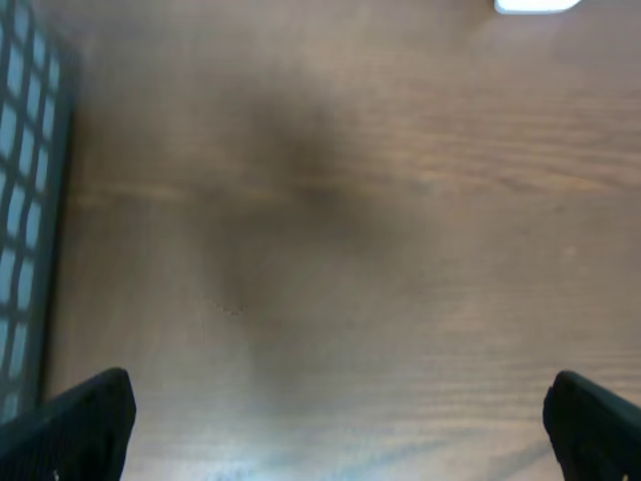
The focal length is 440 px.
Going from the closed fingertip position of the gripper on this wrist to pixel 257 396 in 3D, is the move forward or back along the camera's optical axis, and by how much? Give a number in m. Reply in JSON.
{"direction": "forward", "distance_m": 0.198}

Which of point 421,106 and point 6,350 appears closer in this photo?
point 6,350

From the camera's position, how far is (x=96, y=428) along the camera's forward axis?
86 millimetres

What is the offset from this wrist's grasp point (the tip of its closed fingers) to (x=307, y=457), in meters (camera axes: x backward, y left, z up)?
(-0.189, 0.011, -0.109)

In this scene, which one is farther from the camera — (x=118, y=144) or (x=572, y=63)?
(x=572, y=63)

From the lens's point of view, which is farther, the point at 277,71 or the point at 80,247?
the point at 277,71

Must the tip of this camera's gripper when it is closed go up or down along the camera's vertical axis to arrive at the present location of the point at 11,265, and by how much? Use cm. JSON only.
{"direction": "up", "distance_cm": 2.0}

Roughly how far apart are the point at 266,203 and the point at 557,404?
26.8 cm

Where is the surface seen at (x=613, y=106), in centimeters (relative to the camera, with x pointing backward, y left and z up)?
(-38.4, -26.9, 12.3)

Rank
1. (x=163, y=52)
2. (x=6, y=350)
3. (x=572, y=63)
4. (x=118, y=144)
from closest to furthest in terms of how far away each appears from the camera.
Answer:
(x=6, y=350)
(x=118, y=144)
(x=163, y=52)
(x=572, y=63)

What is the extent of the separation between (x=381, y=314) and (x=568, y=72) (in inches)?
11.41

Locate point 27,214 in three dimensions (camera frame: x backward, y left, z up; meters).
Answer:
(-0.261, 0.173, 0.015)

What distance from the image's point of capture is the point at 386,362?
305 millimetres

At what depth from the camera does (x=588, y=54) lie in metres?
0.399

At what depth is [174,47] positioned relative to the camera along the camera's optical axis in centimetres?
36.7

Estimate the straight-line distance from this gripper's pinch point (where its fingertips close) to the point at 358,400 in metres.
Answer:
0.217

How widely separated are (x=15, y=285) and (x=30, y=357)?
0.052m

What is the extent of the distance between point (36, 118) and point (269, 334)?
201 millimetres

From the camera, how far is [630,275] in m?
0.337

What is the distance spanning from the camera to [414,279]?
0.324 m

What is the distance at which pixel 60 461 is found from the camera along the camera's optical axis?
77 millimetres

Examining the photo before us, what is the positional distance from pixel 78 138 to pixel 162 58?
9.5 centimetres

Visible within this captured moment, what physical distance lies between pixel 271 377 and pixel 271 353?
0.016 meters

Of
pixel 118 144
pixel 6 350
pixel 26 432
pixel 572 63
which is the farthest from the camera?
pixel 572 63

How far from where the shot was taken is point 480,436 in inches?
11.62

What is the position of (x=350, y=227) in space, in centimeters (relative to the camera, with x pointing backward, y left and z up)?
(-33.2, -2.3, 1.0)

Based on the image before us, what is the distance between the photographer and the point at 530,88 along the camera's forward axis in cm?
38.3
